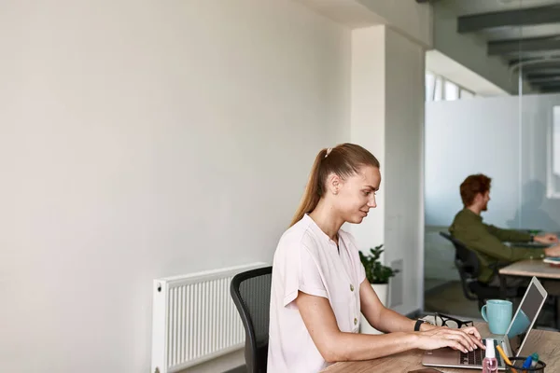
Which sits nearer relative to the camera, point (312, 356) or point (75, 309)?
point (312, 356)

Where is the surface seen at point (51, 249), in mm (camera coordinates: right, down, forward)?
(-1060, 293, 2887)

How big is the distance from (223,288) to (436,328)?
1.91 metres

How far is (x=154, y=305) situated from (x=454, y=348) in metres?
1.90

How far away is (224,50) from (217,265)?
1.36m

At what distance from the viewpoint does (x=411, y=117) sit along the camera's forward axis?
5914 mm

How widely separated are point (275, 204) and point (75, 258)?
5.79ft

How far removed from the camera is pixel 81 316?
3033 mm

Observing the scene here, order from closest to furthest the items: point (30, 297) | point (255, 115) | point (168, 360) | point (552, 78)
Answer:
point (30, 297), point (168, 360), point (255, 115), point (552, 78)

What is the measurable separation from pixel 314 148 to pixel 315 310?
10.3ft

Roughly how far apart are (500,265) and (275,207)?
5.56 ft

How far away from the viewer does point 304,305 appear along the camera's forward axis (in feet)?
6.25

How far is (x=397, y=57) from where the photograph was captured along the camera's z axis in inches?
224

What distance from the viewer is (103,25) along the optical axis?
10.2 feet

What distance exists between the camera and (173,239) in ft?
11.7

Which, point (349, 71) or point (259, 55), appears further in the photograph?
point (349, 71)

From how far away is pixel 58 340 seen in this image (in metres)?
2.93

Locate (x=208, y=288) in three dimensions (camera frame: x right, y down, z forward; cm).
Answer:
(-42, 60, 363)

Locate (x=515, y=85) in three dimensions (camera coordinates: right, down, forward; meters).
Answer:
(2.11, -0.91, 5.57)

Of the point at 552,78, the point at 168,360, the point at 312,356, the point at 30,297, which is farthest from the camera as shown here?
the point at 552,78

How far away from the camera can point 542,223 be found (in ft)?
17.8

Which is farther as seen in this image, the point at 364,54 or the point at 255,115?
the point at 364,54

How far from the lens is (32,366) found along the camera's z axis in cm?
281
